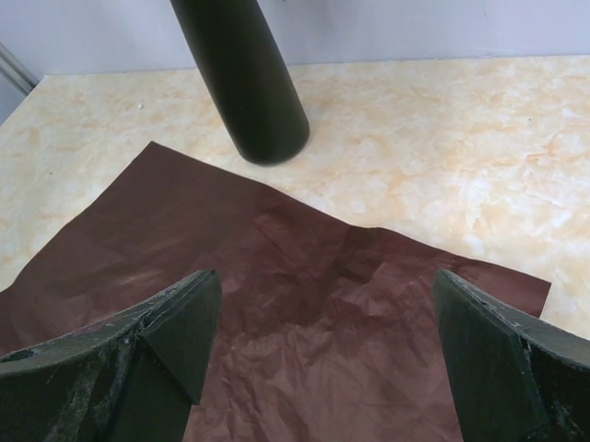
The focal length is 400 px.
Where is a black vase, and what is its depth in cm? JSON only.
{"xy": [226, 29], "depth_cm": 37.8}
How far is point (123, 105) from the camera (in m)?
0.657
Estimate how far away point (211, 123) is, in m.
0.581
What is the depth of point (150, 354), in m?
0.092
